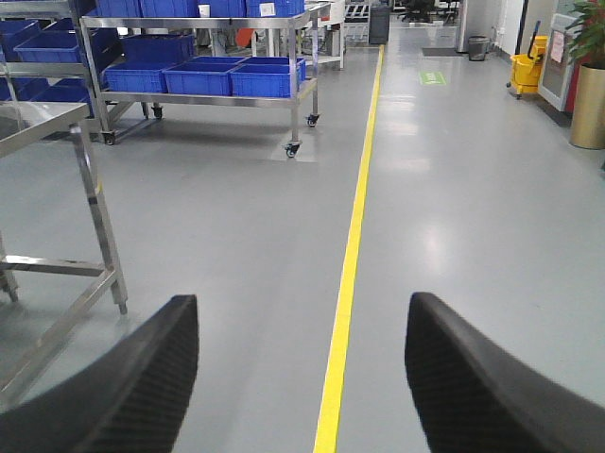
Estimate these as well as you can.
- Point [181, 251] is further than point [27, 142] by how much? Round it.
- roughly 1.0 m
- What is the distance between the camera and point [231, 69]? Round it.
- roughly 3.3 m
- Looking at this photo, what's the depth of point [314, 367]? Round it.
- roughly 1.5 m
